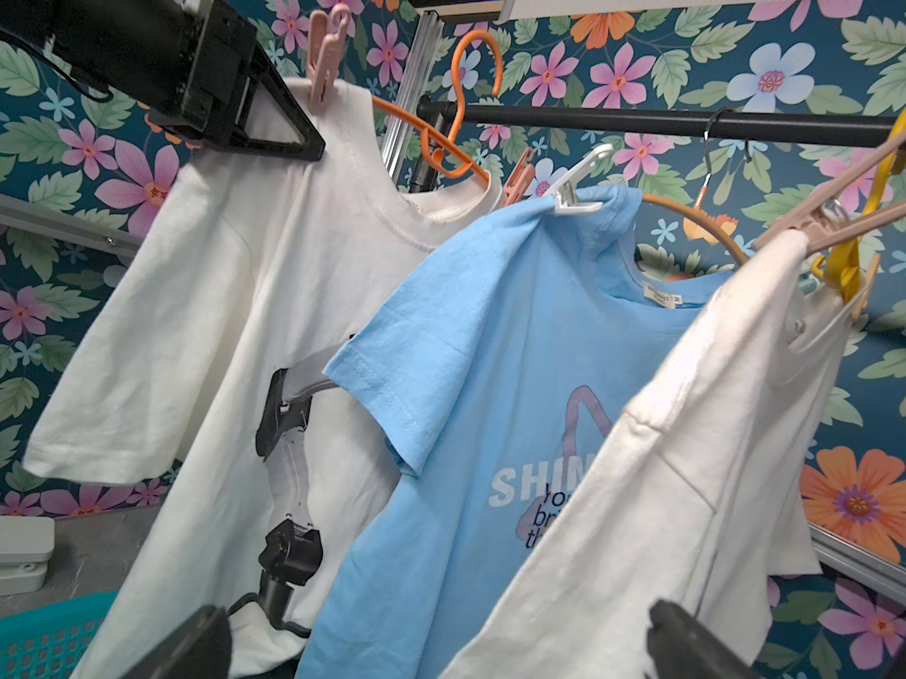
vertical aim offset for the pink clothespin located at (327, 44), gripper frame ... 144 mm up
measured fingertip distance to the light blue t-shirt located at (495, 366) ... 246 mm
the pink clothespin located at (327, 44) left/right from fingers ... 69 mm to the left
